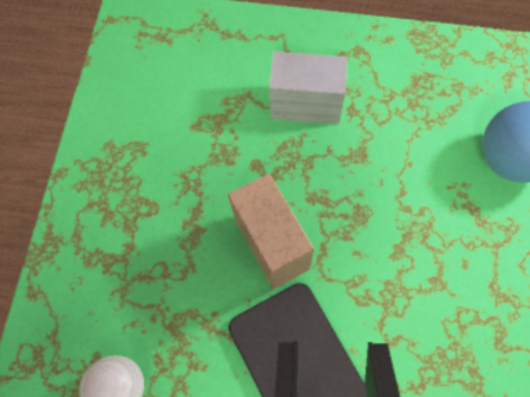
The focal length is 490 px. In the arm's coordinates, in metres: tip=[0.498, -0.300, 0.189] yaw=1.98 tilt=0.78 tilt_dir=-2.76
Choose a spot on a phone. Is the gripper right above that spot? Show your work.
Phone: at (323, 390)
Where the gripper would land if lowered vertically: (306, 376)
Offset right in the picture: about 0.012 m
Offset up in the picture: about -0.010 m
Picture right, in the arm's axes = (cos(yaw), sin(yaw)) = (cos(1.98), sin(1.98)) = (-0.398, 0.917)
Picture up, in the arm's axes = (-sin(yaw), cos(yaw)) = (-0.917, -0.398)
Move = offset right * picture right + offset up * picture up = 0.012 * (-0.398, 0.917) + (-0.010) * (-0.917, -0.398) = (0.004, 0.015) m
Goal = tip + move = (0.498, -0.300) + (0.004, 0.015) = (0.502, -0.285) m
Distance to move = sqrt(0.004^2 + 0.015^2) = 0.016 m
Lined up (within 0.02 m)? 0.016 < 0.02, so yes
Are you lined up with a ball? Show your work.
Ball: at (111, 388)
Where the gripper would land if lowered vertically: (306, 376)
Offset right in the picture: about -0.132 m
Offset up in the picture: about -0.009 m
Picture right, in the arm's axes = (cos(yaw), sin(yaw)) = (cos(1.98), sin(1.98)) = (-0.398, 0.917)
Picture up, in the arm's axes = (-sin(yaw), cos(yaw)) = (-0.917, -0.398)
Move = offset right * picture right + offset up * picture up = -0.132 * (-0.398, 0.917) + (-0.009) * (-0.917, -0.398) = (0.061, -0.117) m
Goal = tip + move = (0.498, -0.300) + (0.061, -0.117) = (0.559, -0.417) m
Distance to move = sqrt(0.061^2 + (-0.117)^2) = 0.132 m
Lined up (within 0.02 m)? 0.132 >= 0.02, so no
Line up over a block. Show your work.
Block: at (307, 87)
Where the gripper would land if lowered vertically: (306, 376)
Offset right in the picture: about -0.002 m
Offset up in the picture: about 0.223 m
Picture right, in the arm's axes = (cos(yaw), sin(yaw)) = (cos(1.98), sin(1.98)) = (-0.398, 0.917)
Picture up, in the arm's axes = (-sin(yaw), cos(yaw)) = (-0.917, -0.398)
Move = offset right * picture right + offset up * picture up = -0.002 * (-0.398, 0.917) + 0.223 * (-0.917, -0.398) = (-0.204, -0.091) m
Goal = tip + move = (0.498, -0.300) + (-0.204, -0.091) = (0.294, -0.391) m
Distance to move = sqrt((-0.204)^2 + (-0.091)^2) = 0.223 m
Lined up already (within 0.02 m)? 0.223 >= 0.02, so no
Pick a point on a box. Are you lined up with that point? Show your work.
Box: at (271, 231)
Where the gripper would land if lowered vertically: (306, 376)
Offset right in the picture: about -0.027 m
Offset up in the picture: about 0.096 m
Picture right, in the arm's axes = (cos(yaw), sin(yaw)) = (cos(1.98), sin(1.98)) = (-0.398, 0.917)
Picture up, in the arm's axes = (-sin(yaw), cos(yaw)) = (-0.917, -0.398)
Move = offset right * picture right + offset up * picture up = -0.027 * (-0.398, 0.917) + 0.096 * (-0.917, -0.398) = (-0.077, -0.063) m
Goal = tip + move = (0.498, -0.300) + (-0.077, -0.063) = (0.421, -0.363) m
Distance to move = sqrt((-0.077)^2 + (-0.063)^2) = 0.099 m
Lined up (within 0.02 m)? 0.099 >= 0.02, so no
